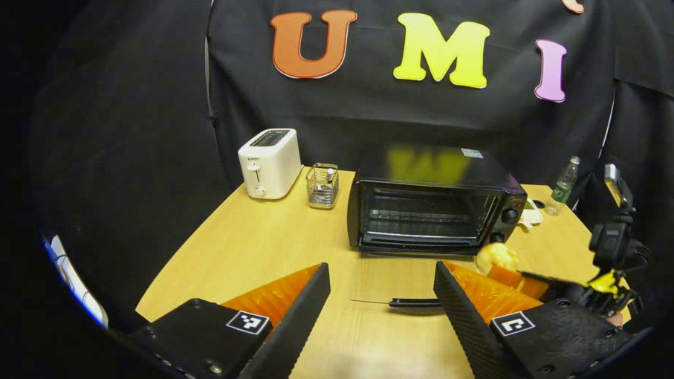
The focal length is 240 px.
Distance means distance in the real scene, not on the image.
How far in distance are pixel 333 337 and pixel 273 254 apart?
0.224m

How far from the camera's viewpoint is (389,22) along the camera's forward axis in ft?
1.880

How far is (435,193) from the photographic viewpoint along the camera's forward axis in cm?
35.3

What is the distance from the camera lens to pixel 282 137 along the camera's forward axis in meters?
0.643

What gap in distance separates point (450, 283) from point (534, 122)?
0.869m

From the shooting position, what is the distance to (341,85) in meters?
0.713

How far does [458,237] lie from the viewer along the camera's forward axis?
41.5 cm

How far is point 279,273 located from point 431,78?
75.8cm

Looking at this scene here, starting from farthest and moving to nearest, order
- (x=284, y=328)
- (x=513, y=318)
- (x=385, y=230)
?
(x=385, y=230) → (x=284, y=328) → (x=513, y=318)

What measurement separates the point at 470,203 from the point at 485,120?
42.5 cm

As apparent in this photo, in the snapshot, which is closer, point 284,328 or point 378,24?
point 284,328

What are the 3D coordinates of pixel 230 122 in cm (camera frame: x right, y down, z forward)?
(-43.2, -28.1, 83.8)

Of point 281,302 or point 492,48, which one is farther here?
point 492,48

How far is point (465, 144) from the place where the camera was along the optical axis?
2.352 ft

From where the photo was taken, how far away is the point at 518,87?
0.563 metres

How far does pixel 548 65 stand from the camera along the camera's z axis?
1.530 ft

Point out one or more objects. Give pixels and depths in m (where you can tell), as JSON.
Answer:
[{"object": "electric oven", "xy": [436, 200]}, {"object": "small wire basket", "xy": [322, 186]}, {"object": "white toaster", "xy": [270, 163], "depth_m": 0.567}, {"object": "wooden worktop", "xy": [263, 251], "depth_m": 0.465}]

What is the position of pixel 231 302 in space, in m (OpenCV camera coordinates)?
(-0.056, 0.064, 0.097)
